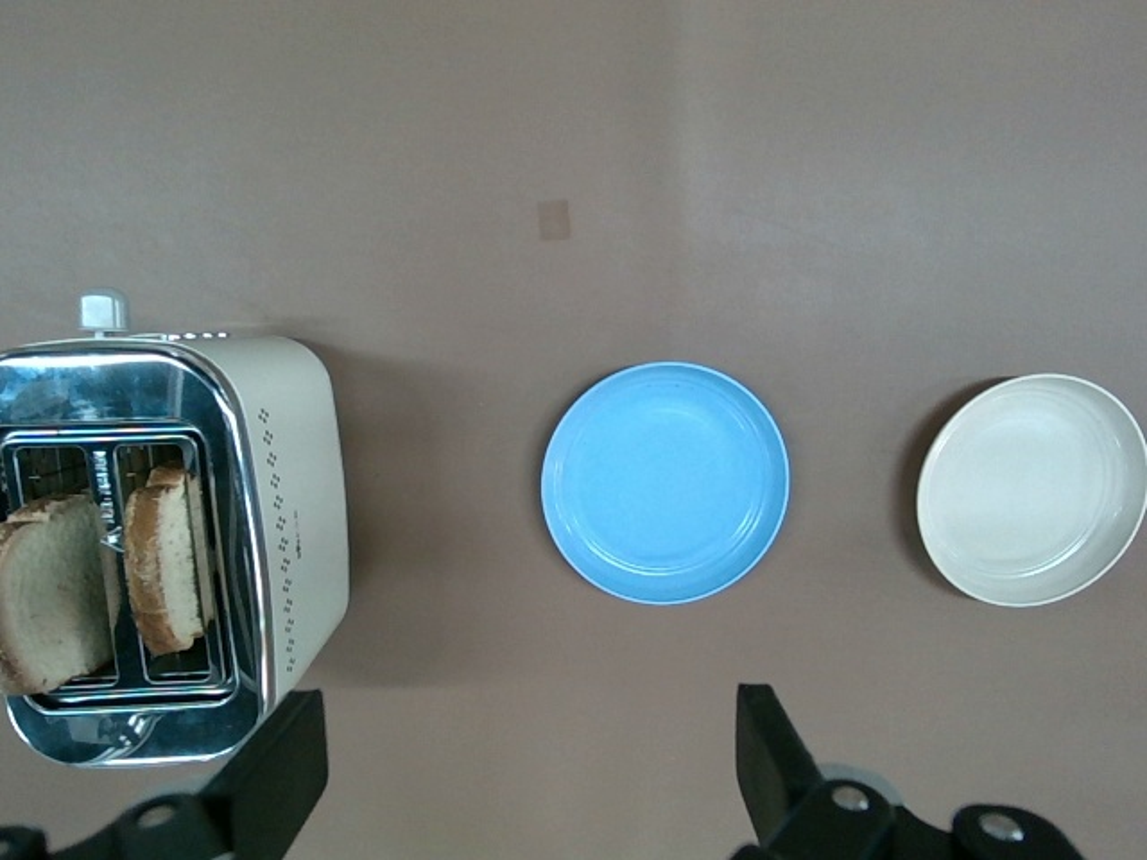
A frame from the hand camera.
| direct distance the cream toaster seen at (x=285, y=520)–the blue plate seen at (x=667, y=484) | 29.0 centimetres |
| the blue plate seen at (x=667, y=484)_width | 19.9 centimetres |
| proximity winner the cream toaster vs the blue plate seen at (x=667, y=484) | the cream toaster |
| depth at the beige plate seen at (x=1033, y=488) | 57.3 centimetres |
